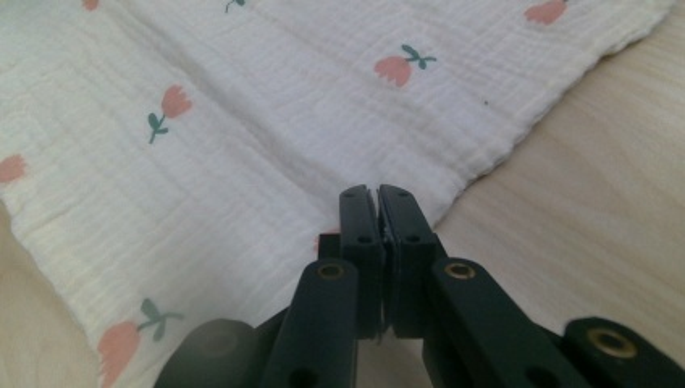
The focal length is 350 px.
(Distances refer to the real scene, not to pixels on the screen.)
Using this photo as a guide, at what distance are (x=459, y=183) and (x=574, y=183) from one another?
0.127 ft

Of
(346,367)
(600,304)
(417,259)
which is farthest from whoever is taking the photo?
(600,304)

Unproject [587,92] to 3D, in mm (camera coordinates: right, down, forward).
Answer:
(97, -40, 137)

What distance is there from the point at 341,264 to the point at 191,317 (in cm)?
5.4

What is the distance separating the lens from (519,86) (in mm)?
141

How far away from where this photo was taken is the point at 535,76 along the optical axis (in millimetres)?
143

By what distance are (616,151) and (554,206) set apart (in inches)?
1.32

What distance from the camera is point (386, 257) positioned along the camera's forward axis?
0.08 m

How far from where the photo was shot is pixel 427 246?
7.4 centimetres

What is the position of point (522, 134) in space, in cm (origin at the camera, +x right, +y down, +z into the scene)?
(6.8, -2.2, 13.1)

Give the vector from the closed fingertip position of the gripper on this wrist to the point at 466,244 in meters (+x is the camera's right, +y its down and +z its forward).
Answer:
(0.032, 0.010, 0.003)

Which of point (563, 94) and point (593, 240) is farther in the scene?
point (563, 94)

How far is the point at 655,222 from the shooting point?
4.43 inches

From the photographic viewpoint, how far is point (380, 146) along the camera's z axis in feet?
0.46

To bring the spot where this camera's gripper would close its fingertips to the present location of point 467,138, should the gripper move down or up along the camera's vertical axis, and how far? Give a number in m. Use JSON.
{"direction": "up", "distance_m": 0.027}

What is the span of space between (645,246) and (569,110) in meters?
0.06

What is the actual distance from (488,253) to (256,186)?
0.09 m

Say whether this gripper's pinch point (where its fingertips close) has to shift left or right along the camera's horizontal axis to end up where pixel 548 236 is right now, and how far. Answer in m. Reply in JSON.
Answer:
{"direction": "right", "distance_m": 0.058}

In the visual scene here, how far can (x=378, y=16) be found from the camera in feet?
0.56

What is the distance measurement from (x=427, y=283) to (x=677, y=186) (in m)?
0.11

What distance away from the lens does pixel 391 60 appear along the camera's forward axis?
156 mm

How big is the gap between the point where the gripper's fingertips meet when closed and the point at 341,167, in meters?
0.02

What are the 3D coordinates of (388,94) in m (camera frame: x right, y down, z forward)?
(0.020, -0.042, 0.149)

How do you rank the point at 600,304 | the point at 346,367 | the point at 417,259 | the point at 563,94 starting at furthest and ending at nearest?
the point at 563,94 → the point at 600,304 → the point at 417,259 → the point at 346,367

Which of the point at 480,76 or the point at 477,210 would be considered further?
the point at 480,76

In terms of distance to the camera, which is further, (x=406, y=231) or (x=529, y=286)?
(x=529, y=286)

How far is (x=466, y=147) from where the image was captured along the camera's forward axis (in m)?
0.13
